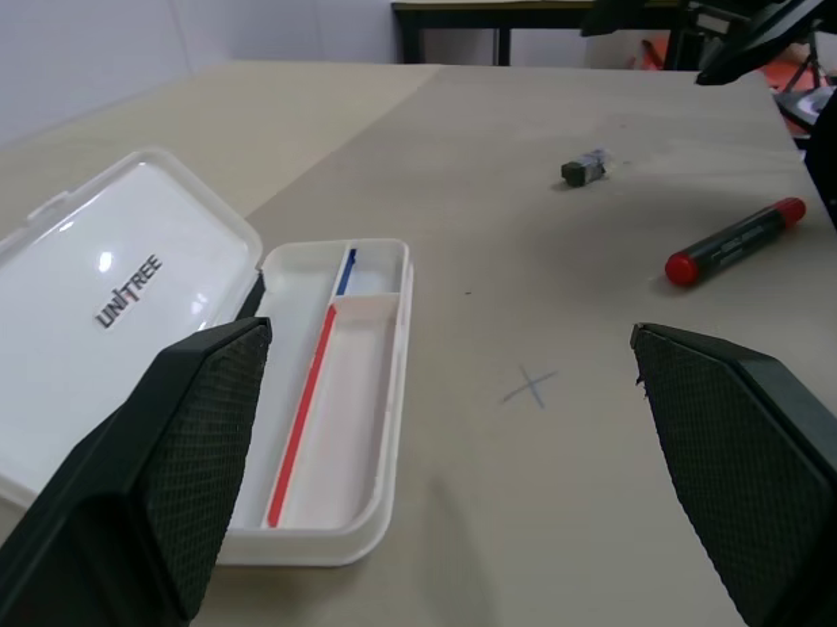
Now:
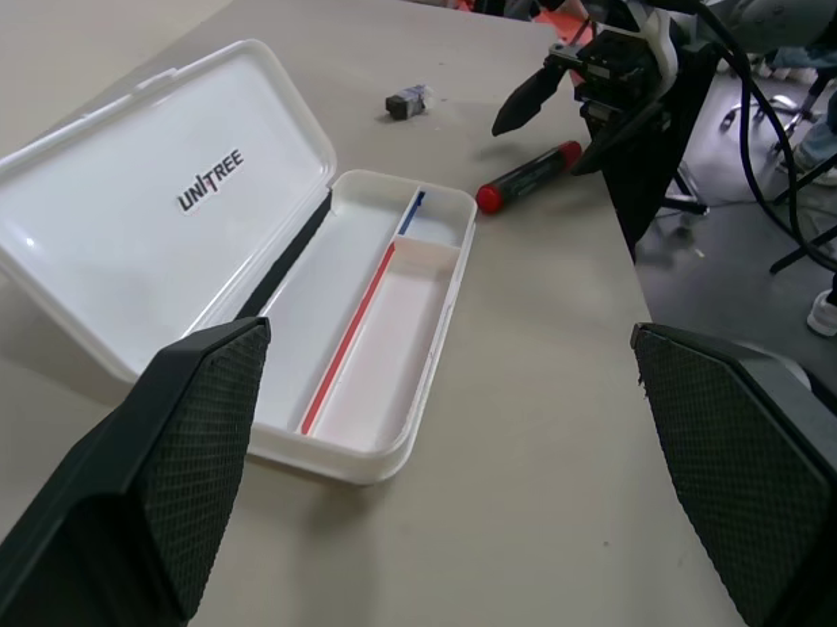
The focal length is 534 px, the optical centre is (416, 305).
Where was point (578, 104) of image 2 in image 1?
[800, 155]
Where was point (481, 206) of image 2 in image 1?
[672, 277]
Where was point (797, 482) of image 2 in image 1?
on the gripper
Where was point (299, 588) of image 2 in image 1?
out of view
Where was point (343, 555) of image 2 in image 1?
out of view
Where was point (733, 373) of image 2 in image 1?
on the gripper
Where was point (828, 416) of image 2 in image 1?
on the gripper
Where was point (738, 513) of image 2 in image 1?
on the gripper
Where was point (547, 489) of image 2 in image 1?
out of view
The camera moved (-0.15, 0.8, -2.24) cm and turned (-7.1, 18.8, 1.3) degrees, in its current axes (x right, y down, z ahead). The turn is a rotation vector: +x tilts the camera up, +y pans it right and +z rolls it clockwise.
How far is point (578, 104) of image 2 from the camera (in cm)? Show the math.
Same point in image 1: (800, 155)
Lens distortion: too large to triangulate
Depth by eye ≈ 52.1 cm
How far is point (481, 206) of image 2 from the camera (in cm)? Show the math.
Same point in image 1: (672, 277)
Lens distortion: small
Without the rotation = (672, 277) rotated by (7.1, -18.8, -1.3) degrees = (480, 212)
Shift in y = 212 − 206 = 6 px, too small to triangulate
Depth by eye ≈ 34.8 cm
